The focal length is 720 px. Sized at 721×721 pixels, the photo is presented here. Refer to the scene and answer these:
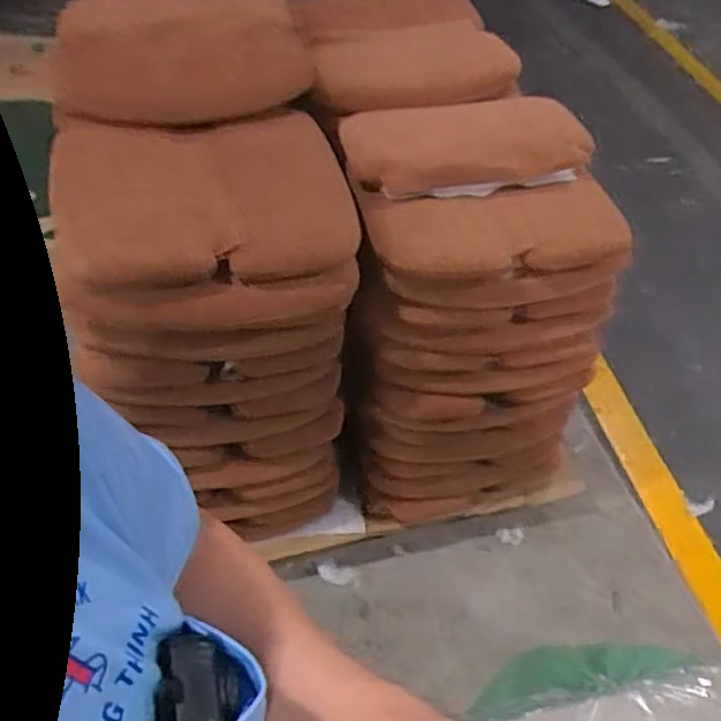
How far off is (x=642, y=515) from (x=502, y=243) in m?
0.919

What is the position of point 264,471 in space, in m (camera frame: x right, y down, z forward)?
(-0.177, 0.205, 1.319)

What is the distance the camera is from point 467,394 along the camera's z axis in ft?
4.348

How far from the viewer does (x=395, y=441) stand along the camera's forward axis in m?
1.412

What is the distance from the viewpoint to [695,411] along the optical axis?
1.873 m

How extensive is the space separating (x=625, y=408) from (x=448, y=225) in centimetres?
100.9

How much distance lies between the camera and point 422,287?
3.726 feet

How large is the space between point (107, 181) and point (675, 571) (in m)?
1.415

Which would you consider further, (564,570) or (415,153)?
(564,570)

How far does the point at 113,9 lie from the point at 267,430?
852mm

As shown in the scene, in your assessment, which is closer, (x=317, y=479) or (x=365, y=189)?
(x=365, y=189)

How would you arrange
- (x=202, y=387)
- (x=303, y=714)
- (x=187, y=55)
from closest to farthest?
(x=303, y=714) → (x=202, y=387) → (x=187, y=55)

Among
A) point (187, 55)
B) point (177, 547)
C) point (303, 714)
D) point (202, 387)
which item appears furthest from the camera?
point (187, 55)

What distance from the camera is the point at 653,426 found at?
186.4 cm

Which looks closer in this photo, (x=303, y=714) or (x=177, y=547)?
(x=303, y=714)

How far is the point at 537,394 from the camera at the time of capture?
1.375 metres

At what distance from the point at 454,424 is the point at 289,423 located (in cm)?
32.4

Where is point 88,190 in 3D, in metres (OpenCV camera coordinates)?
(-0.396, -0.247, 1.041)

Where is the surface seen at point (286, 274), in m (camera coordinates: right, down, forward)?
(-0.107, -0.124, 1.033)

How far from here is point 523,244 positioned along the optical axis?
1161 millimetres

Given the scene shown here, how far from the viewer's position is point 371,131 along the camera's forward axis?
130.0 cm

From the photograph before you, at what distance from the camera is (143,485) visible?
0.408 meters

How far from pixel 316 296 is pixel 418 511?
661 mm
